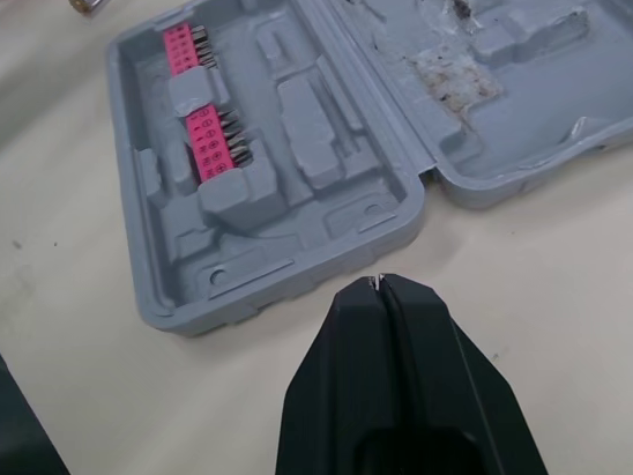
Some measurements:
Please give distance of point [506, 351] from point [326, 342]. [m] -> Approximately 0.105 meters.
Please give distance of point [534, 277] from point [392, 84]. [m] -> Approximately 0.106 meters.
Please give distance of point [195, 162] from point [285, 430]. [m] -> Approximately 0.182 meters.
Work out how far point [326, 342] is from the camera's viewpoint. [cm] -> Approximately 7.3 centimeters.
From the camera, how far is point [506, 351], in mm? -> It's roughly 153 millimeters from the lens.
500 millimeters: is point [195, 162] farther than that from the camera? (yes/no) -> No
